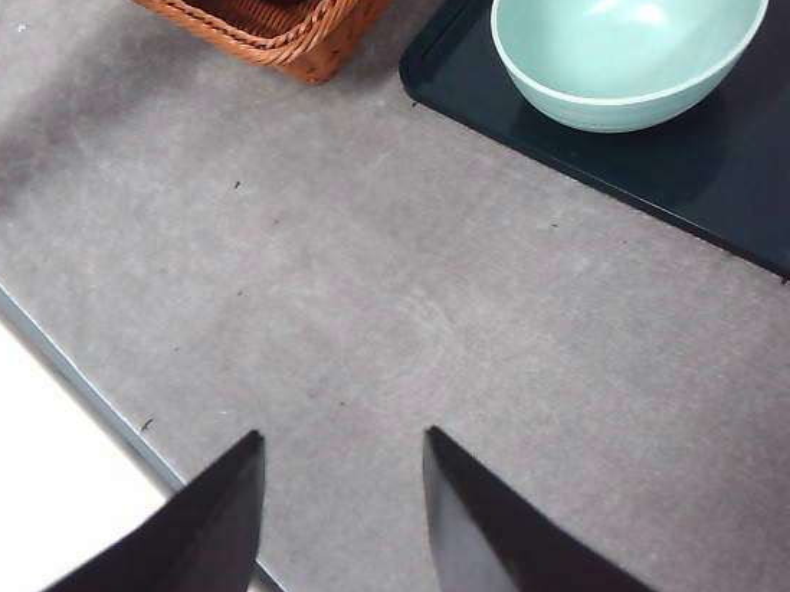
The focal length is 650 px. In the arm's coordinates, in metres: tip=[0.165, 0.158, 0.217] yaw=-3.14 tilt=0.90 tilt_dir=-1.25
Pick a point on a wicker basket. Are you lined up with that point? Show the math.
Wicker basket: at (308, 38)
Spot straight below the gripper: (500, 552)
Error right in the picture ≈ -0.068 m
Error up in the picture ≈ 0.260 m
Picture right, in the arm's axes = (cos(yaw), sin(yaw)) = (cos(-3.14), sin(-3.14)) = (-1.000, -0.002)
Picture up, in the arm's axes = (-sin(yaw), cos(yaw)) = (0.002, -1.000)
Move = error right * picture right + error up * picture up = -0.068 * (-1.000, -0.002) + 0.260 * (0.002, -1.000) = (0.069, -0.260) m
New position = tip + move = (0.165, 0.158) + (0.069, -0.260) = (0.234, -0.102) m
Distance to move = sqrt(0.069^2 + (-0.260)^2) = 0.269 m
Lined up (within 0.02 m)? 0.269 >= 0.02, so no
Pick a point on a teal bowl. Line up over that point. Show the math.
Teal bowl: at (612, 41)
Spot straight below the gripper: (500, 552)
Error right in the picture ≈ 0.089 m
Error up in the picture ≈ 0.261 m
Picture right, in the arm's axes = (cos(yaw), sin(yaw)) = (cos(-3.14), sin(-3.14)) = (-1.000, -0.002)
Picture up, in the arm's axes = (-sin(yaw), cos(yaw)) = (0.002, -1.000)
Move = error right * picture right + error up * picture up = 0.089 * (-1.000, -0.002) + 0.261 * (0.002, -1.000) = (-0.088, -0.261) m
New position = tip + move = (0.165, 0.158) + (-0.088, -0.261) = (0.077, -0.103) m
Distance to move = sqrt((-0.088)^2 + (-0.261)^2) = 0.275 m
Already lined up (within 0.02 m)? 0.275 >= 0.02, so no
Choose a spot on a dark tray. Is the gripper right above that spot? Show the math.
Dark tray: at (708, 170)
Spot straight below the gripper: (500, 552)
Error right in the picture ≈ 0.118 m
Error up in the picture ≈ 0.171 m
Picture right, in the arm's axes = (cos(yaw), sin(yaw)) = (cos(-3.14), sin(-3.14)) = (-1.000, -0.002)
Picture up, in the arm's axes = (-sin(yaw), cos(yaw)) = (0.002, -1.000)
Move = error right * picture right + error up * picture up = 0.118 * (-1.000, -0.002) + 0.171 * (0.002, -1.000) = (-0.118, -0.171) m
New position = tip + move = (0.165, 0.158) + (-0.118, -0.171) = (0.047, -0.013) m
Distance to move = sqrt((-0.118)^2 + (-0.171)^2) = 0.208 m
Lined up (within 0.02 m)? 0.208 >= 0.02, so no
